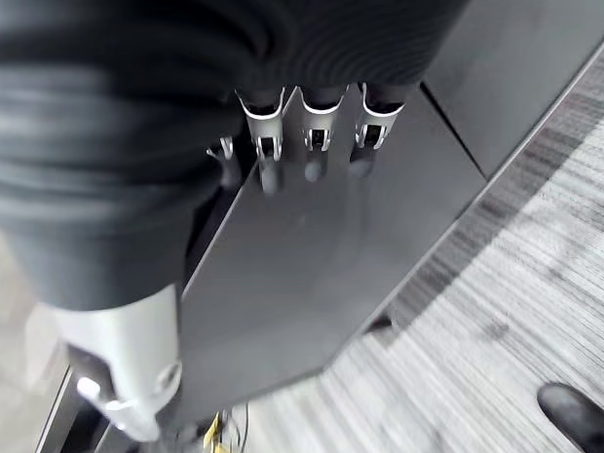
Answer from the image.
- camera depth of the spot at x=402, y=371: 26in
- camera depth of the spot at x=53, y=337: 7in
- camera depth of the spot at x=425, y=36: 3in
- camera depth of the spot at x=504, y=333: 22in
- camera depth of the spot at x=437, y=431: 23in
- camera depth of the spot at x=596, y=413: 18in
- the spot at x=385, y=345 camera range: 27in
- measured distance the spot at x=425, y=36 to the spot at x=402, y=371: 28in
